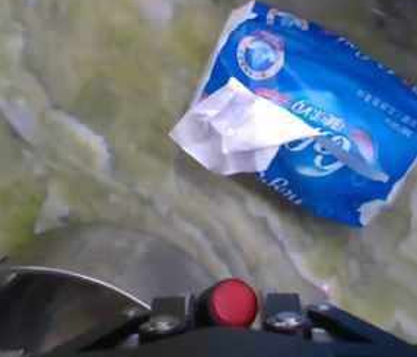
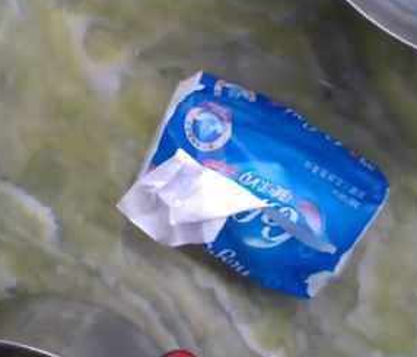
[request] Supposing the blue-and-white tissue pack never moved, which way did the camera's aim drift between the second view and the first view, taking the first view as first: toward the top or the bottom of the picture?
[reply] the top
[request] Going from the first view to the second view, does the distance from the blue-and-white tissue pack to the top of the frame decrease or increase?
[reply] increase
